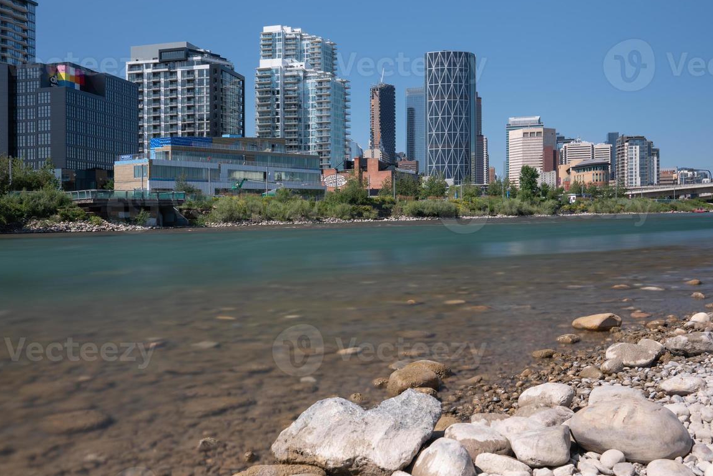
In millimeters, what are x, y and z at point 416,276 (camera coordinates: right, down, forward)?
(2237, 1449, 22175)

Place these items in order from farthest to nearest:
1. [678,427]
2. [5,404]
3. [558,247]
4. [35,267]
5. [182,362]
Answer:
[558,247] → [35,267] → [182,362] → [5,404] → [678,427]

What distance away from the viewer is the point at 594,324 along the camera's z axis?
11429 mm

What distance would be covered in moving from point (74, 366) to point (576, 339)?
28.1ft

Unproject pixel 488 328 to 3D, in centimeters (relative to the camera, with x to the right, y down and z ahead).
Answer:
(264, 180, 1199)

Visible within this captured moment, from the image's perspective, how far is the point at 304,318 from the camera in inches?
536

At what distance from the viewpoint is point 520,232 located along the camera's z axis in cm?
6144

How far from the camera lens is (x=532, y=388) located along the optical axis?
7.31 m

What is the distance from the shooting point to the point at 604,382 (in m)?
7.93

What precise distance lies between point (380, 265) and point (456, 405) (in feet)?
65.5

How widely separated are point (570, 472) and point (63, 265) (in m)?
30.1

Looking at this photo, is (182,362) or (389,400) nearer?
(389,400)

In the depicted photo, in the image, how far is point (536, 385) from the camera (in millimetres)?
7958

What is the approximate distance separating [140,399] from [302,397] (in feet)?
7.04

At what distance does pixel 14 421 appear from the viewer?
7.08 m

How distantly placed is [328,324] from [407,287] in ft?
21.8

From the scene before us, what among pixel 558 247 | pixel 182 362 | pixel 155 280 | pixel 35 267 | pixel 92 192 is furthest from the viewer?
pixel 92 192

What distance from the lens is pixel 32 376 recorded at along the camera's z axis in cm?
901

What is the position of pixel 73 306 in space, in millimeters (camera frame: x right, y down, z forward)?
(-7978, 1943, 16565)

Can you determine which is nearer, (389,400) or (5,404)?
(389,400)

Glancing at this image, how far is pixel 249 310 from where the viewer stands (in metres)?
14.9

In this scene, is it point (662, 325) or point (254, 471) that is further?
point (662, 325)

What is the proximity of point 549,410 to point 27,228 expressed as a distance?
75.2 meters
